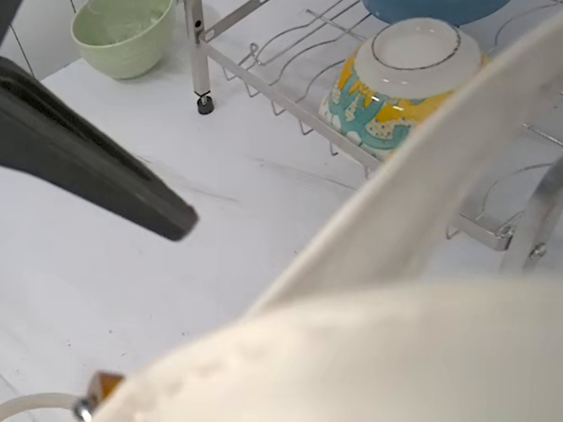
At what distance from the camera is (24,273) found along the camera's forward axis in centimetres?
48.3

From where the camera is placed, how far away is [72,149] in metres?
0.120

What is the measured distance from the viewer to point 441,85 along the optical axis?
43.3 centimetres

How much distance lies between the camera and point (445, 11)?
1.737 feet

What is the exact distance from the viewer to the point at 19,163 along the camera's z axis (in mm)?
116

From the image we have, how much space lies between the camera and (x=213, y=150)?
1.831 ft
